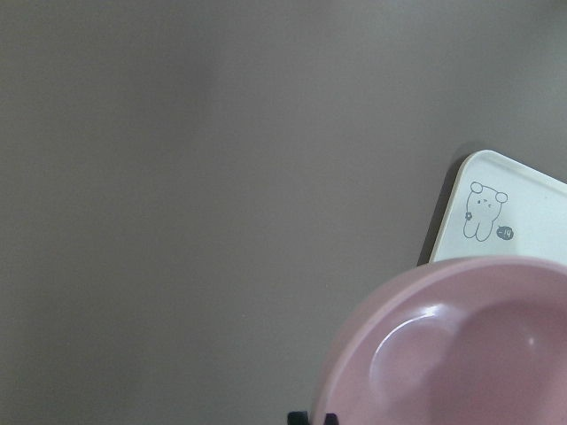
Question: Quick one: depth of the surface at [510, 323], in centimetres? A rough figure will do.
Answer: 21 cm

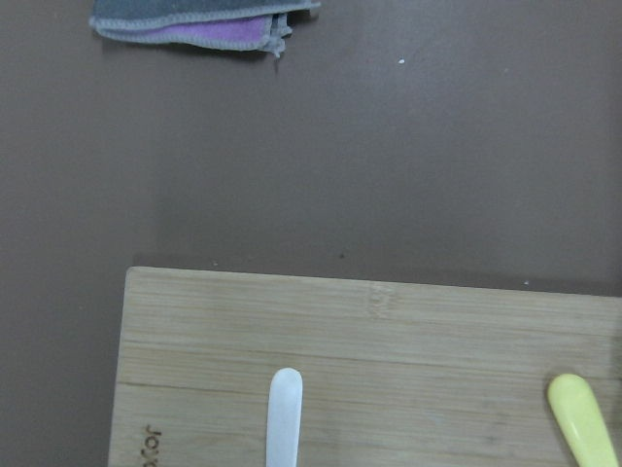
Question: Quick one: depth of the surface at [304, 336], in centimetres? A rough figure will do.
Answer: 25 cm

